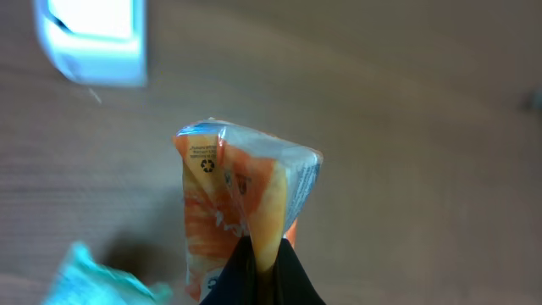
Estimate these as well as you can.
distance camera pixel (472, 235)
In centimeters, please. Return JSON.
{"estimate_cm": 44.7}
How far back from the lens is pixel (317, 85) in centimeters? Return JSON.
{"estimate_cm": 42.0}
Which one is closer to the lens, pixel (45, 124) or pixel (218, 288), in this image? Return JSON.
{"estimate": "pixel (218, 288)"}
